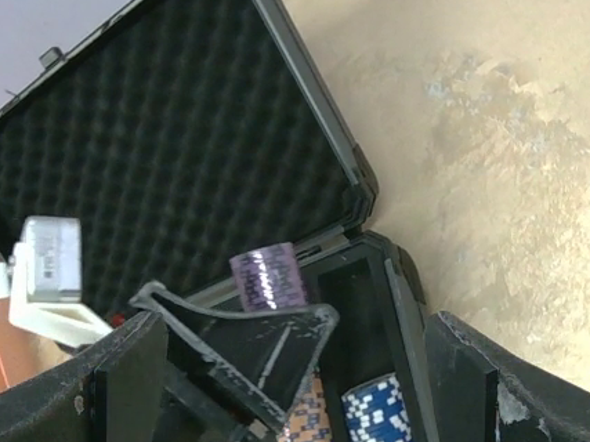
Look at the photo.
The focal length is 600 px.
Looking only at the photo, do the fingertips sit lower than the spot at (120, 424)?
No.
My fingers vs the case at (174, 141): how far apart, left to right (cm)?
Left by 9.5 cm.
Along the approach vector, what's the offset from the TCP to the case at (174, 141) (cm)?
About 27.8 cm.
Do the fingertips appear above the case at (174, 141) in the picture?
No.
